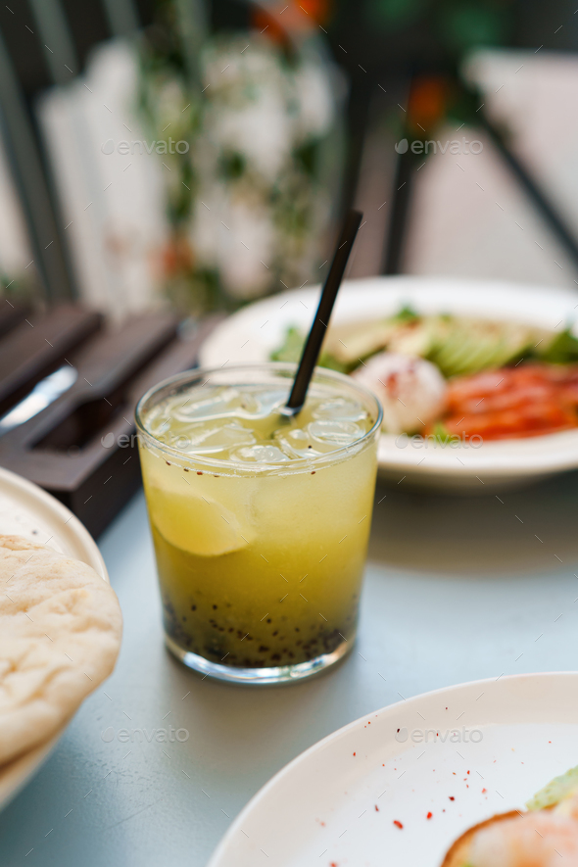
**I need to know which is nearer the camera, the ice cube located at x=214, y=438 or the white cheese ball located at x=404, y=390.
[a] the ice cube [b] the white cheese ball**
a

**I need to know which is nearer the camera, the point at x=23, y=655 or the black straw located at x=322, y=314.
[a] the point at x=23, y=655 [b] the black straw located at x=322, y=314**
a

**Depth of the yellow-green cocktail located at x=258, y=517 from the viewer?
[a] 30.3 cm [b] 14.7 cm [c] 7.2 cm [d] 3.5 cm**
a

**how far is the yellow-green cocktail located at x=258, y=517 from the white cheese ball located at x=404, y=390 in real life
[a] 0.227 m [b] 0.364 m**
a

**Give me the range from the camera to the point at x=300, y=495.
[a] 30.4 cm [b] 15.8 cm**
a

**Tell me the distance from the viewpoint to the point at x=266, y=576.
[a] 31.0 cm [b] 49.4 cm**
a

